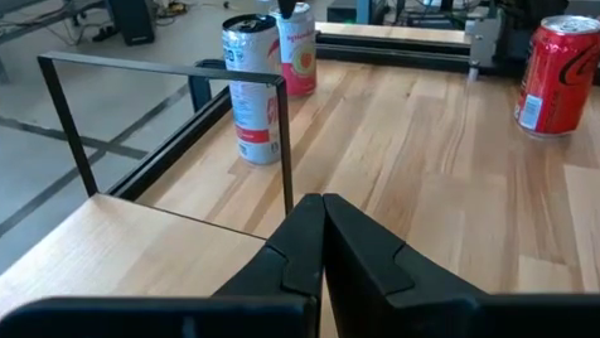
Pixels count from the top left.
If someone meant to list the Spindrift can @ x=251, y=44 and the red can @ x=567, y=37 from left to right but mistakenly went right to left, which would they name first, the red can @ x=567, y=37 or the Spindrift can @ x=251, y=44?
the red can

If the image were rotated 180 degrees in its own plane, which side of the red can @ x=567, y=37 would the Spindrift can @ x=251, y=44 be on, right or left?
right

